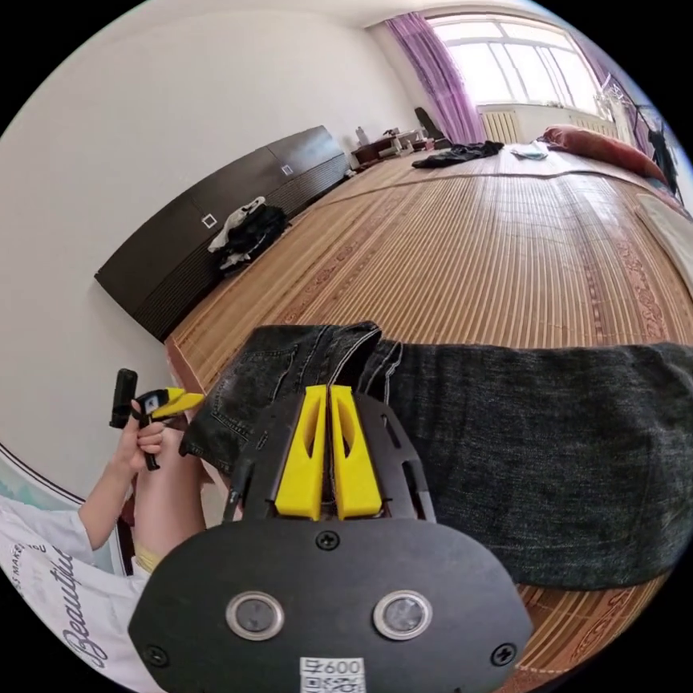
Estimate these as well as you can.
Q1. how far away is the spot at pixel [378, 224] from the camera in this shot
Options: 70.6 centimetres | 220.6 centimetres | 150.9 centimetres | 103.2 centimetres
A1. 70.6 centimetres

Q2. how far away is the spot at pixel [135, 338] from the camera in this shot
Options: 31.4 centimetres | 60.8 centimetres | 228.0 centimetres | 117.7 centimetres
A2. 117.7 centimetres

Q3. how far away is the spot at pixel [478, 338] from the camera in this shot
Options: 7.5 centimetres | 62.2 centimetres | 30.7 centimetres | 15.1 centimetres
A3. 30.7 centimetres

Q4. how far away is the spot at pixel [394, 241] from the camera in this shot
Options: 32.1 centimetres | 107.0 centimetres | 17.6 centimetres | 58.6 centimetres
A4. 58.6 centimetres

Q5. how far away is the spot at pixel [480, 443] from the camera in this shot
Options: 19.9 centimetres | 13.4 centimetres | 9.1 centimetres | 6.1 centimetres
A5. 19.9 centimetres

